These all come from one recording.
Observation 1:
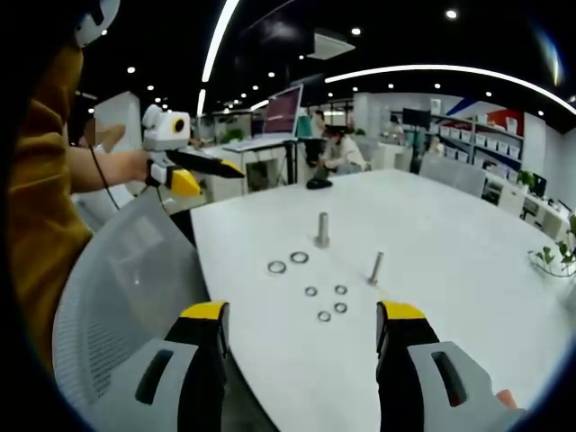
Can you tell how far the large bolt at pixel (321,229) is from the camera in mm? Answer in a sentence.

I'd say 359 mm.

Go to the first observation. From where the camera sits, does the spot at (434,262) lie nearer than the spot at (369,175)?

yep

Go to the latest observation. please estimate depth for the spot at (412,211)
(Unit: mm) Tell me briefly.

About 511 mm from the camera.

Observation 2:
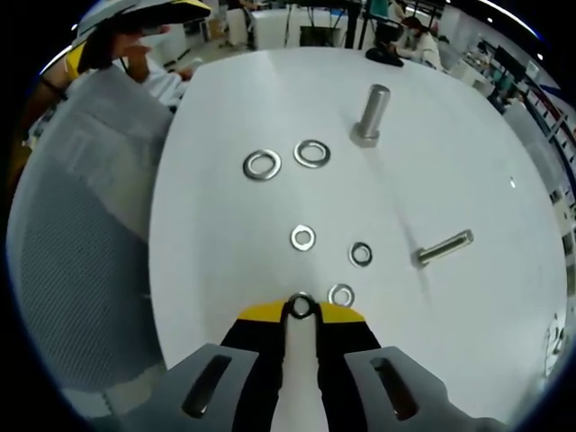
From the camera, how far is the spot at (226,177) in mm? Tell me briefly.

162 mm.

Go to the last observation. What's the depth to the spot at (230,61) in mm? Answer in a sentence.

It's about 299 mm away.

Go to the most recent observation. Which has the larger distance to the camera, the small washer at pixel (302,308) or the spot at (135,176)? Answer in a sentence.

That's the spot at (135,176).

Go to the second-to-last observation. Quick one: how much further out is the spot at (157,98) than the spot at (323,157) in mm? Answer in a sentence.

I'd say 807 mm.

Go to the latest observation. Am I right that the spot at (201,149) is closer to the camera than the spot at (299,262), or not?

nope

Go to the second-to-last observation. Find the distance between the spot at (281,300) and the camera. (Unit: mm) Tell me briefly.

About 254 mm from the camera.

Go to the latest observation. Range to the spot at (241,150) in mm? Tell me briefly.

Roughly 175 mm.

